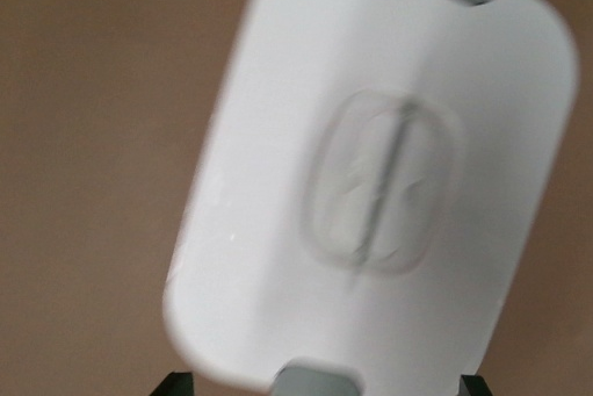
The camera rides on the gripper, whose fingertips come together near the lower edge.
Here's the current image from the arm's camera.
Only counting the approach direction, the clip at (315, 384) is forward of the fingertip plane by 15 centimeters.
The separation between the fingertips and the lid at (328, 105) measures 20 centimeters.
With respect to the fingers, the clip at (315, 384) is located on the left.
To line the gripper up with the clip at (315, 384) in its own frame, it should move 2 centimeters to the left and 7 centimeters down.
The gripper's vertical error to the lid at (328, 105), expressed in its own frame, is 12 centimeters up.
